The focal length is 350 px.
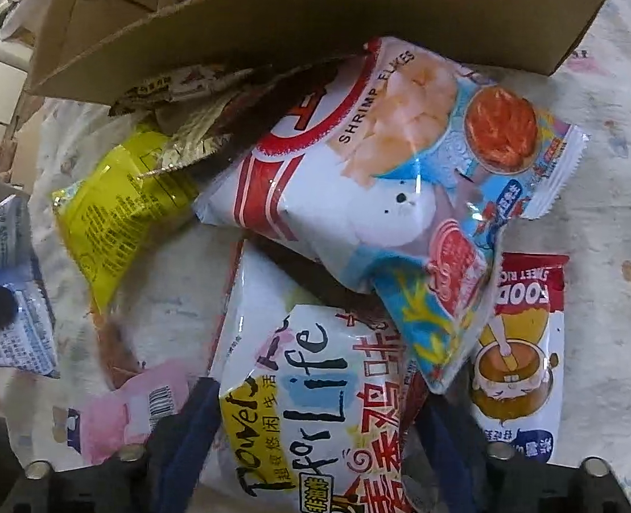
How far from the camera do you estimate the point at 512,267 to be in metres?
0.11

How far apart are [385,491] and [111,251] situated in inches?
5.94

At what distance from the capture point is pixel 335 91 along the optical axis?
0.333 ft

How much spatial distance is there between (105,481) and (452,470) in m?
0.08

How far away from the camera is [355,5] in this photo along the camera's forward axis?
0.335 ft

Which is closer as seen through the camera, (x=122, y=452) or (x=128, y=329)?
(x=122, y=452)

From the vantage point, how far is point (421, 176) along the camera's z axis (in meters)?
0.08

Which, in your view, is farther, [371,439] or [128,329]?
[128,329]

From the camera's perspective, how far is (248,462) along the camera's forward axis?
3.61 inches

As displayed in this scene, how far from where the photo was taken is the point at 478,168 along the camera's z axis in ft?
0.27

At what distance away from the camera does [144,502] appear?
0.183 feet

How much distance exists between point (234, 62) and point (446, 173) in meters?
0.13

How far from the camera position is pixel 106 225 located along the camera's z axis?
139 mm

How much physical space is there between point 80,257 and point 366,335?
5.45 inches

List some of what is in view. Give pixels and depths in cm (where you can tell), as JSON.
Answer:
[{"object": "sweet rice packet", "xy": [518, 364], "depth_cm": 9.6}, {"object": "yellow bag", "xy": [126, 210], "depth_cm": 13.9}, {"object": "pink packet", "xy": [131, 415]}]

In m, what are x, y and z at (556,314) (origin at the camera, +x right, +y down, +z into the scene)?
(0.083, 0.018, 0.098)

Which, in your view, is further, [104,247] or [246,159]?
[104,247]

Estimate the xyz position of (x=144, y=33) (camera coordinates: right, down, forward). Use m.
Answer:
(-0.069, -0.094, 0.110)
